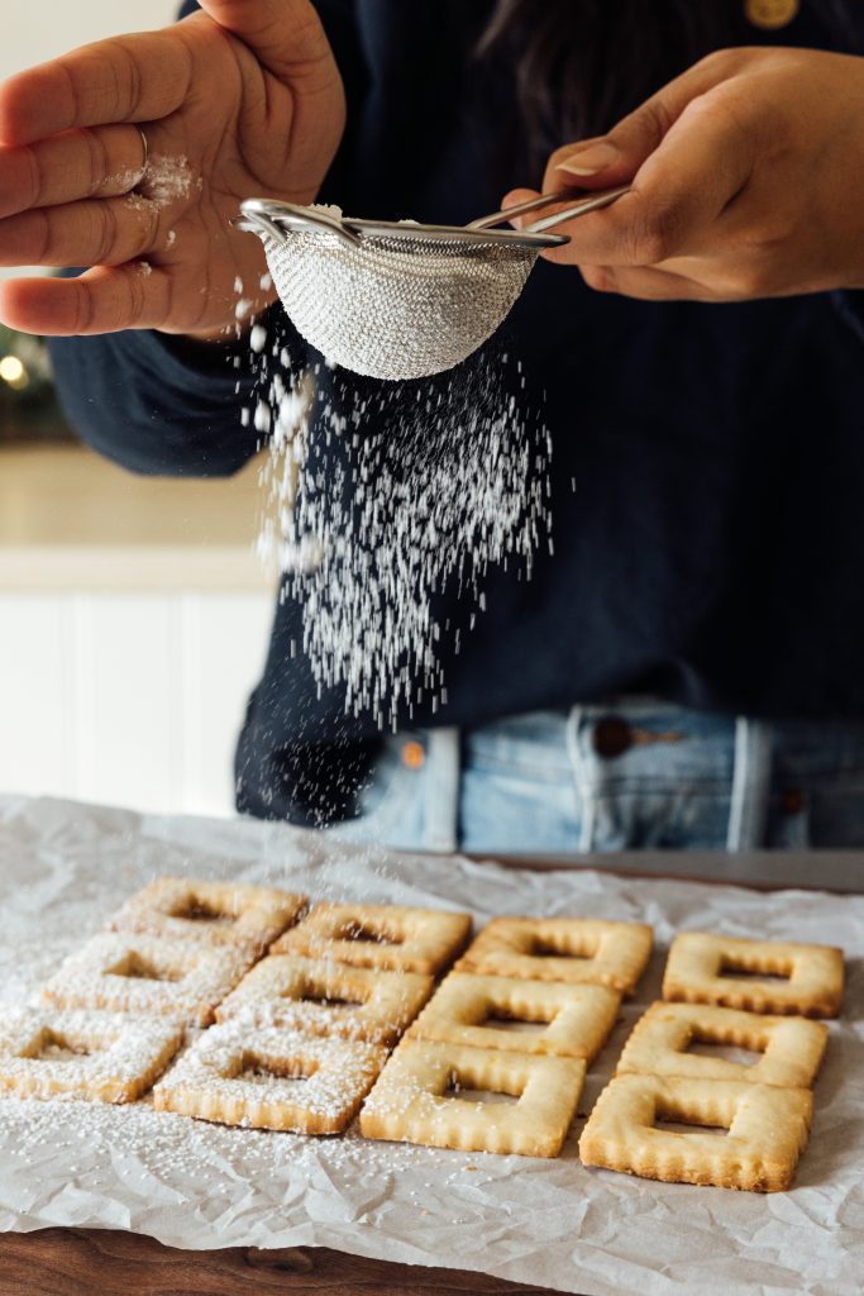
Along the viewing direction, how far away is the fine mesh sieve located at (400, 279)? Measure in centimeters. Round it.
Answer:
59 centimeters
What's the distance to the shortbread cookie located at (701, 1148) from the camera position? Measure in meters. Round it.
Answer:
0.60 meters
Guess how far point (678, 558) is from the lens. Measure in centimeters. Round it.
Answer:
79 centimeters
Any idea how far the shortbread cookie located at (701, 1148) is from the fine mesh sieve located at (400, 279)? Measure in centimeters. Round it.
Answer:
24 centimeters
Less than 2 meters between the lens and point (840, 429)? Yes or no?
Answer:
yes
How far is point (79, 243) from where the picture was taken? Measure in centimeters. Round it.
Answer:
59 centimeters
